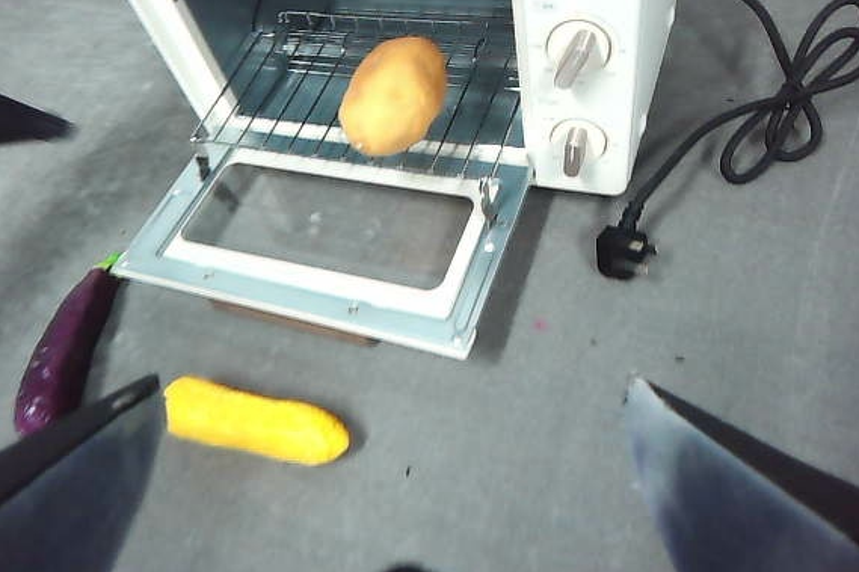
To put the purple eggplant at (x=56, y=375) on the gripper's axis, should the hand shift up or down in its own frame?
Move the gripper down.

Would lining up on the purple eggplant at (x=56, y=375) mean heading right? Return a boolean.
false

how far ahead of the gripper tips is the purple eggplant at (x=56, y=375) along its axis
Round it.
Something like 30 centimetres.

